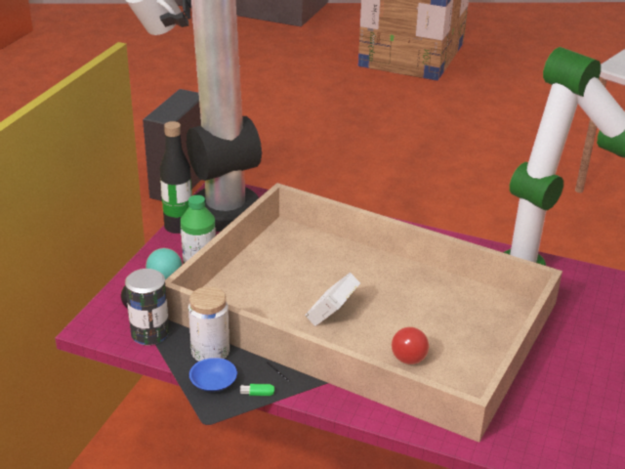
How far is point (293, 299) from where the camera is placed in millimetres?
1750

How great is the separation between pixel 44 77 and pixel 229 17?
2.44 m

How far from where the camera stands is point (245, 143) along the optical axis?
1865 millimetres

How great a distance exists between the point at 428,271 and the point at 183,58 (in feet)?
8.52

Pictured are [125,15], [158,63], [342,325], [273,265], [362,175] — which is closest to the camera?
[342,325]

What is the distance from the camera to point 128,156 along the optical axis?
2.15 metres

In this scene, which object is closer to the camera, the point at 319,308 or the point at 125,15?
the point at 319,308

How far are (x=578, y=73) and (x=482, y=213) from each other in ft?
5.23

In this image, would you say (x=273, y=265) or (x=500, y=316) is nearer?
(x=500, y=316)

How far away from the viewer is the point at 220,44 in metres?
1.75

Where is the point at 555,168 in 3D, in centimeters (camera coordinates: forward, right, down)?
(169.2, 43.2, -11.7)

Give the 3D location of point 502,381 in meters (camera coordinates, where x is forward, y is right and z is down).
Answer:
(1.496, 0.299, 0.232)

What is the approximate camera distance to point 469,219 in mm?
3138

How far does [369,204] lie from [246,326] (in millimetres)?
1644

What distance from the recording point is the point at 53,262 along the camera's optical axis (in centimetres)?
195.4

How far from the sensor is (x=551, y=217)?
124.41 inches

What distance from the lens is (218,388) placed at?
5.004 feet
